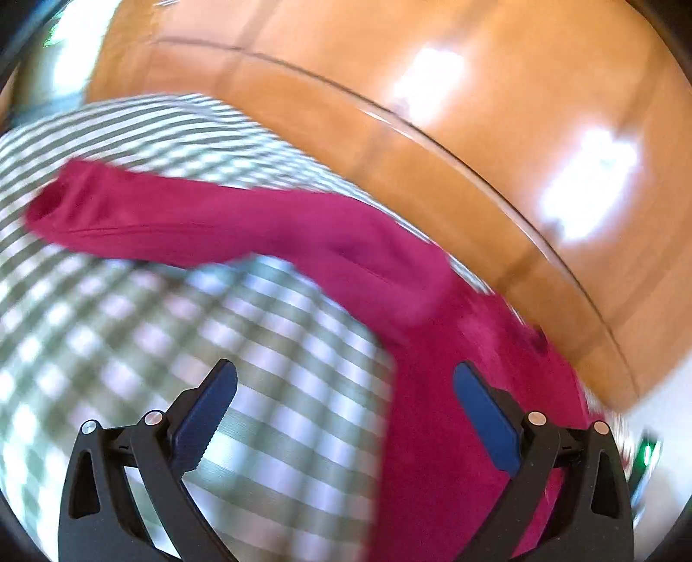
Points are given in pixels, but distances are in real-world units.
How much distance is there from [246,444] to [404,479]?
96 millimetres

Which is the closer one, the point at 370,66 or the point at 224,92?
the point at 370,66

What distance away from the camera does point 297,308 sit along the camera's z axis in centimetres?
19.2

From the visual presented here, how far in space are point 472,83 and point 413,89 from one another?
4.52 inches

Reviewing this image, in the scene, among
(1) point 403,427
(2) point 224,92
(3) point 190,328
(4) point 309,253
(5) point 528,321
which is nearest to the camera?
(3) point 190,328

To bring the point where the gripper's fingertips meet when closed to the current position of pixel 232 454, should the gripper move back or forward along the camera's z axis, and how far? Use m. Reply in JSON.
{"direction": "back", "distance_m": 0.029}

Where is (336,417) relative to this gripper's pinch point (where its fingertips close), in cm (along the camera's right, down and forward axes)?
(-0.6, 4.2, 1.6)

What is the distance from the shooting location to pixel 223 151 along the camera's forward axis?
11.85 inches

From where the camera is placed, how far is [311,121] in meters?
0.460

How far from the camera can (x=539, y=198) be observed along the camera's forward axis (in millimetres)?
419

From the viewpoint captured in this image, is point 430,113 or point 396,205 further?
point 396,205

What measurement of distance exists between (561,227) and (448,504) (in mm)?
564

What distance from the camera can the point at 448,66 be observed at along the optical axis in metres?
0.336

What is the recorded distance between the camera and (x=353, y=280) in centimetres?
22.8

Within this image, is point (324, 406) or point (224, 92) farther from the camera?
point (224, 92)

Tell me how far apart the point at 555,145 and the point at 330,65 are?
462 millimetres

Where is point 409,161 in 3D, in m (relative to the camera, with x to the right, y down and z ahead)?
(0.117, -0.239, 0.462)

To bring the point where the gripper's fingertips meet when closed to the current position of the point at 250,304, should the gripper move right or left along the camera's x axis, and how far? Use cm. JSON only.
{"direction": "left", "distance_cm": 6.4}

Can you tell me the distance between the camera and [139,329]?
0.379ft

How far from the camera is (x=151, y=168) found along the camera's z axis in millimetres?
203

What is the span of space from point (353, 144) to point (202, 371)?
1.577 feet

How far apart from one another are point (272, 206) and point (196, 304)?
10.1 centimetres

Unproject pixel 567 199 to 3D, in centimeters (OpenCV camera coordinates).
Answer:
(45.3, -18.3, 39.4)

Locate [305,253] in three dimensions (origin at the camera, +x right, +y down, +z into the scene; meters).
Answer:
(-0.036, -0.029, 0.226)

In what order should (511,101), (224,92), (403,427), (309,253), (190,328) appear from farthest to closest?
(224,92)
(511,101)
(309,253)
(403,427)
(190,328)

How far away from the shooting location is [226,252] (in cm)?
17.9

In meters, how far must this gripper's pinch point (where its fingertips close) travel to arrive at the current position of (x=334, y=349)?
0.054
